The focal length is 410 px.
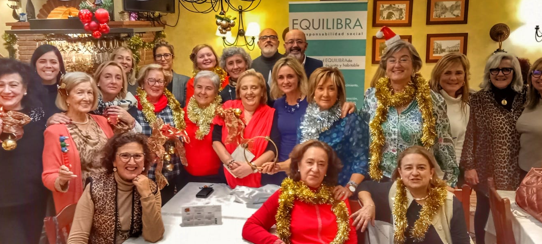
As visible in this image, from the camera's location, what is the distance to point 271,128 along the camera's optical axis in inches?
88.8

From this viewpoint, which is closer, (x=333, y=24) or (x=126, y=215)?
(x=126, y=215)

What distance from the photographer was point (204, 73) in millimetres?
2377

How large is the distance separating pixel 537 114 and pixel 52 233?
95.2 inches

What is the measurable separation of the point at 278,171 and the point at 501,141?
1185mm

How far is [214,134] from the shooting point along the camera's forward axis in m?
2.38

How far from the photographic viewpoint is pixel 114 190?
187cm

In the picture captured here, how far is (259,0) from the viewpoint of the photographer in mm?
2435

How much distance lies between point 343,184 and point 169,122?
3.42 ft

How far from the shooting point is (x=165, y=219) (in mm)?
2102

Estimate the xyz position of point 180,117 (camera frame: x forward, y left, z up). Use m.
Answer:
(2.39, 0.53, 0.03)

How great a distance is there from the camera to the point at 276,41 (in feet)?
8.17

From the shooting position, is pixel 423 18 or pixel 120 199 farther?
pixel 423 18

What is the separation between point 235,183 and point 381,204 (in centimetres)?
83

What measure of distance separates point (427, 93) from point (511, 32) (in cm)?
59

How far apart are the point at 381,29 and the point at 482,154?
873 mm

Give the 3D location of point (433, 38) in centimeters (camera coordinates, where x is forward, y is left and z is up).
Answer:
(219, -86, 44)

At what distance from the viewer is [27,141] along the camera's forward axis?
1.87 m

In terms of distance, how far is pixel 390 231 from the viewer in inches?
81.4

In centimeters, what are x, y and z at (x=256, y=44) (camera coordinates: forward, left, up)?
(251, 9, 47)

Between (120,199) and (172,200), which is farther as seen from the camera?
(172,200)
